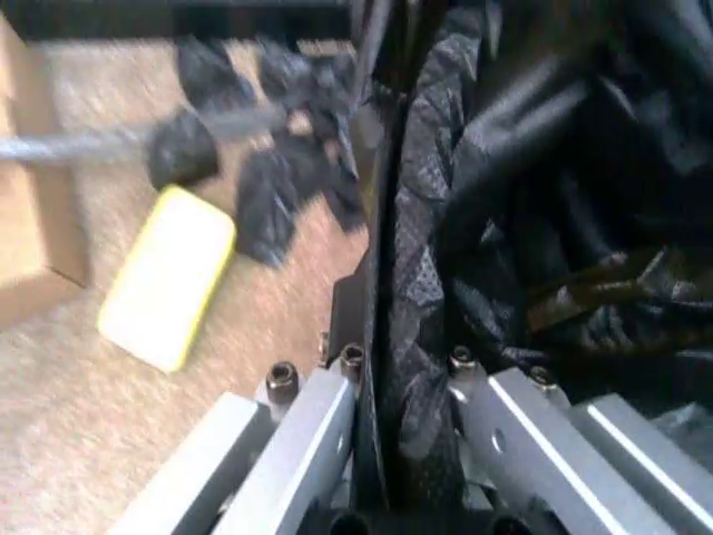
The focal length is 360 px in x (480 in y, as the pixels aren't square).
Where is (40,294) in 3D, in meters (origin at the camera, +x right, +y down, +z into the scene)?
(-0.254, 0.014, 0.289)

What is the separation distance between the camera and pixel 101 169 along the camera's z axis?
1.130ft

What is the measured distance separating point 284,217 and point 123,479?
0.216 meters

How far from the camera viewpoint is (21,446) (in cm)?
28.6

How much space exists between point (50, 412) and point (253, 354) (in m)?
0.165

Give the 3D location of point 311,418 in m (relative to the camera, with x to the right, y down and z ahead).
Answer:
(-0.009, 0.024, 0.077)

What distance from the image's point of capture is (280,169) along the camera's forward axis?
0.366m

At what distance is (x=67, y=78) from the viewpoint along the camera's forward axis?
0.354 metres

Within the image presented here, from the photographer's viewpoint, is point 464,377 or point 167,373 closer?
point 464,377

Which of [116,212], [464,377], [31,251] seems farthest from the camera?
[116,212]

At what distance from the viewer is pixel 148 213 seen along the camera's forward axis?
0.343 metres

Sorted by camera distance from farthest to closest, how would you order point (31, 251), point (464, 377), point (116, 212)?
1. point (116, 212)
2. point (31, 251)
3. point (464, 377)

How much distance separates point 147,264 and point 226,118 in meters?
0.136

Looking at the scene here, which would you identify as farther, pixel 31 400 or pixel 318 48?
pixel 318 48

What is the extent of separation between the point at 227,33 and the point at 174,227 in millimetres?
174

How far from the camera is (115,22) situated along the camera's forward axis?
0.350 metres

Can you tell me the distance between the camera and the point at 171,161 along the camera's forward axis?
32.3cm

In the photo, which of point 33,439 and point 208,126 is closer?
point 33,439

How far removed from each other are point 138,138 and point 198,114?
0.200 ft

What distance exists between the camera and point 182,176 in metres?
0.332

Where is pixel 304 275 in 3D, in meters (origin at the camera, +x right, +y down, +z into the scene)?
(-0.048, 0.003, 0.356)

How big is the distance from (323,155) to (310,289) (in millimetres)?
109

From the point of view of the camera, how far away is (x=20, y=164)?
0.909 ft
